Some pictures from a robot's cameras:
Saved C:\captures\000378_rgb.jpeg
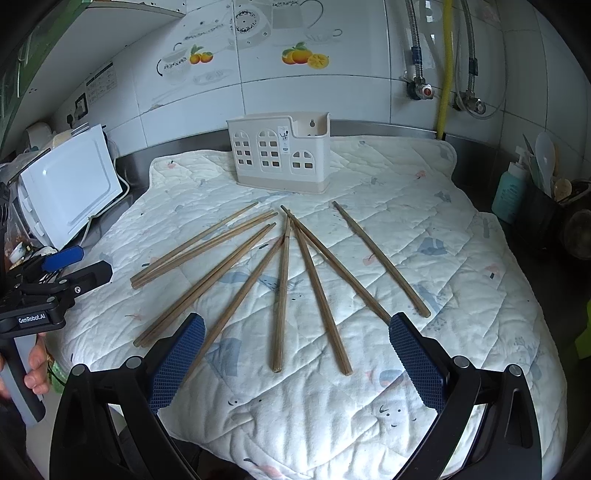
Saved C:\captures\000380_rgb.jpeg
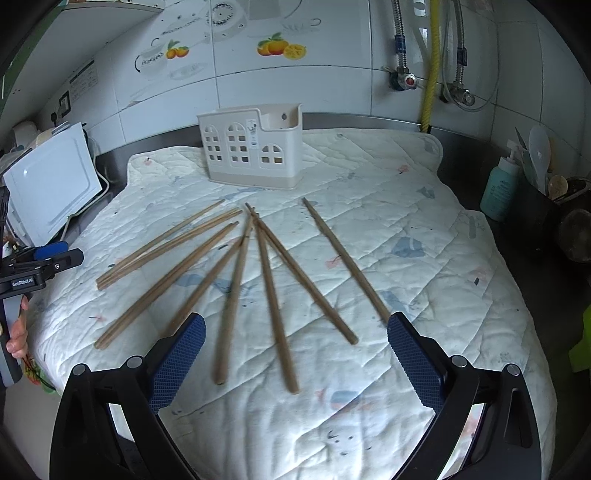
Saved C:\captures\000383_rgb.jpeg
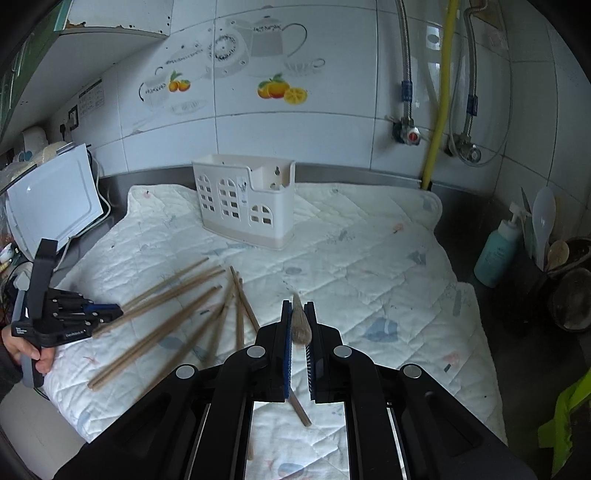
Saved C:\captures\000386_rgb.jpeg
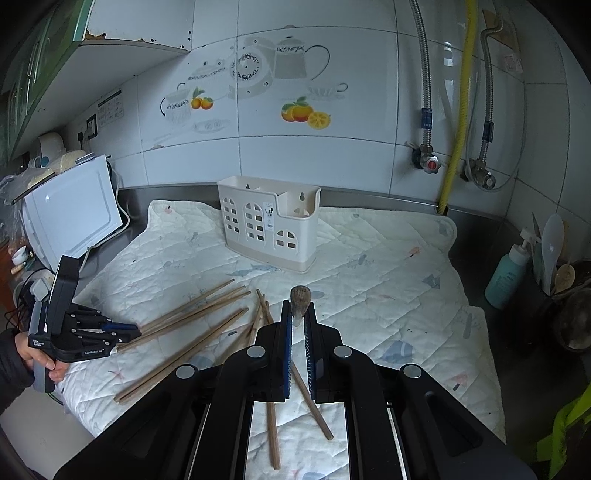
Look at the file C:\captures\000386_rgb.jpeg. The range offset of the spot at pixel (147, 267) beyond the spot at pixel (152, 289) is 0.057m.
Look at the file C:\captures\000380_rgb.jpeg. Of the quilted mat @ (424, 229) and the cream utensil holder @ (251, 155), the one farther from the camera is the cream utensil holder.
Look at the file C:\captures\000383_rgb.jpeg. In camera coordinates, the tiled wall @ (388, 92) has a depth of 0.327m.
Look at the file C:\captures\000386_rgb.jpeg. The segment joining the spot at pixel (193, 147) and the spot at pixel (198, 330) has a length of 0.426m.
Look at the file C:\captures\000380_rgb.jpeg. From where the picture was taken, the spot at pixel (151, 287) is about 0.223m away.
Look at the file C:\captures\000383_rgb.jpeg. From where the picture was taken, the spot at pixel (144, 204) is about 0.512m away.
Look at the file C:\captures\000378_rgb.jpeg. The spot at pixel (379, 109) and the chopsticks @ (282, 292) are 0.440m apart.
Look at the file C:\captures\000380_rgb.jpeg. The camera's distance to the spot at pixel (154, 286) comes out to 0.223m.
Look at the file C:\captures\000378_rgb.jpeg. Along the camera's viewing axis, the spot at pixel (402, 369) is 0.156m out.
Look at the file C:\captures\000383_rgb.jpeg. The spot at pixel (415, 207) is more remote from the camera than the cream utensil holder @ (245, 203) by 0.055m.
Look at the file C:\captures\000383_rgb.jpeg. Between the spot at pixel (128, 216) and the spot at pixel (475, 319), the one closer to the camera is the spot at pixel (475, 319).
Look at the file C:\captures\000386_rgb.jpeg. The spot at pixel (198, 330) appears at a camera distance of 0.291m.
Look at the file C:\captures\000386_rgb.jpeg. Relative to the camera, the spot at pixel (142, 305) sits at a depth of 0.319m.
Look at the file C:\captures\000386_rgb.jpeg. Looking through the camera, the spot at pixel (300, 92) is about 0.369m away.
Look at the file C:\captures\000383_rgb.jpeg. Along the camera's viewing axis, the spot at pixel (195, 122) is 0.418m out.
